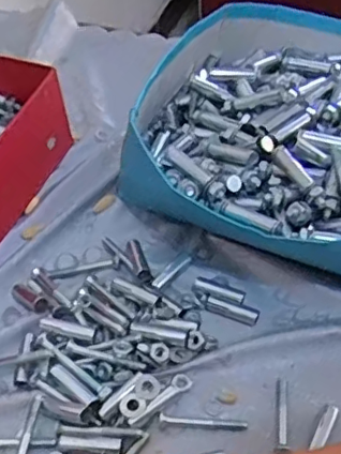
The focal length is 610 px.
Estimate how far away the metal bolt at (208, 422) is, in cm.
39.8
